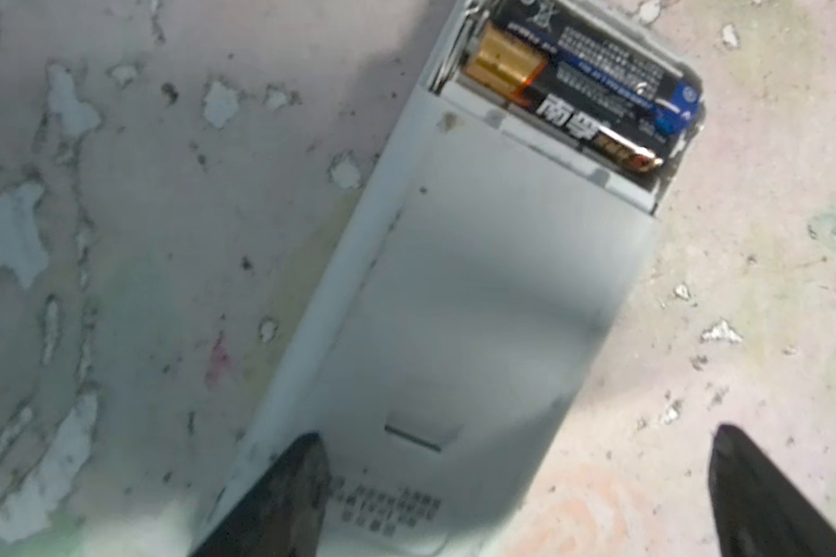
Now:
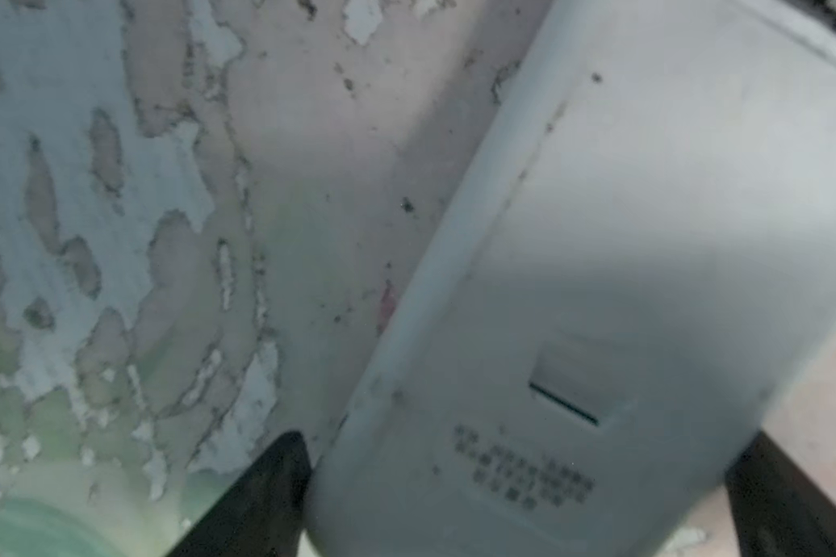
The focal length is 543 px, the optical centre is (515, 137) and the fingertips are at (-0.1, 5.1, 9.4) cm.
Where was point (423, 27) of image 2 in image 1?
[272, 118]
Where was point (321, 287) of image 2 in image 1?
[153, 339]
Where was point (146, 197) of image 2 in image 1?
out of view
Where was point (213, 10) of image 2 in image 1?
[75, 87]
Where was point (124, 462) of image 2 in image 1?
out of view
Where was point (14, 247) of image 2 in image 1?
out of view
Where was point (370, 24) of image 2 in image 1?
[227, 112]
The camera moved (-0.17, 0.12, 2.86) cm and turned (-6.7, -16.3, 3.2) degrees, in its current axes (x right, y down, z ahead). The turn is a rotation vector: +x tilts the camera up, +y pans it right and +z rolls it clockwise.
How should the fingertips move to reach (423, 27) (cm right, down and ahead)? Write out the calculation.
Same point in image 1: (272, 118)
Lens distortion: small, but non-square pixels can throw off triangulation
Depth: about 8.4 cm
Right of the camera = (x - centre x) * depth / focal length = (423 - 515) * 8.4 / 543 = -1.4 cm
Down from the camera = (y - centre y) * depth / focal length = (27 - 137) * 8.4 / 543 = -1.7 cm
Offset = (right, down, depth) - fingertips = (-1.4, -1.7, 8.4) - (-0.1, 5.1, 9.4) = (-1.3, -6.8, -1.0) cm
Is that point where the fingertips would close? no
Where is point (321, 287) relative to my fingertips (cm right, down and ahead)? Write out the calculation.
Same point in image 1: (153, 339)
Lens distortion: small
With the camera's turn undone = (153, 339) rotated by (6.7, 16.3, -3.2) degrees = (361, 262)
Shift in x = 361 - 321 = 40 px
Pixels from centre = 361 - 515 = -154 px
Depth = (focal length * move right - pixels from centre * move ahead) / shift = (543 * (-0.17) - (-154) * 2.86) / 40 = (-92.31 - (-440.44)) / 40 = 348.13 / 40 = 8.7 cm
Right of the camera: about -3.1 cm
Down from the camera: about 2.2 cm
Offset = (right, down, depth) - fingertips = (-3.1, 2.2, 8.7) - (-0.1, 5.1, 9.4) = (-3.0, -2.9, -0.7) cm
Is that point where the fingertips would close? no
